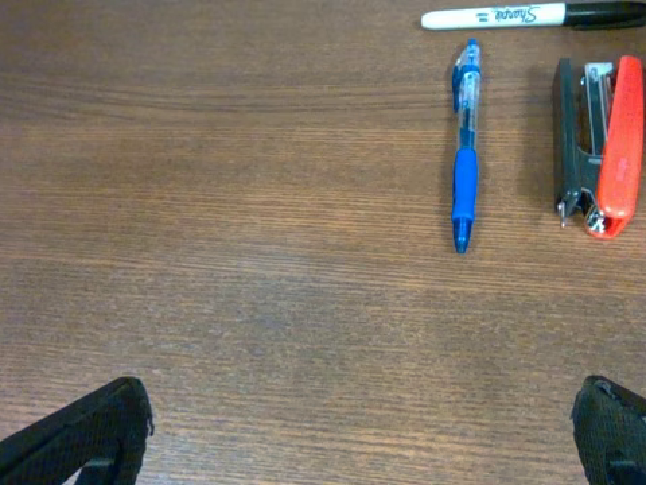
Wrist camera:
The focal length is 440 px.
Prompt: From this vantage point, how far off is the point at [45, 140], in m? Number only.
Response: 0.301

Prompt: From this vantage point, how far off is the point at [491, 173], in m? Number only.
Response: 0.219

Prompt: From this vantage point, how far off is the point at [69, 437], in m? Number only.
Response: 0.075

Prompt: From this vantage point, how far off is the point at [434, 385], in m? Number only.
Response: 0.178

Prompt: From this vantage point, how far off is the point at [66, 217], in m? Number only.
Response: 0.265

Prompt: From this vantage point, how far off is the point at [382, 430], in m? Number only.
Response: 0.175

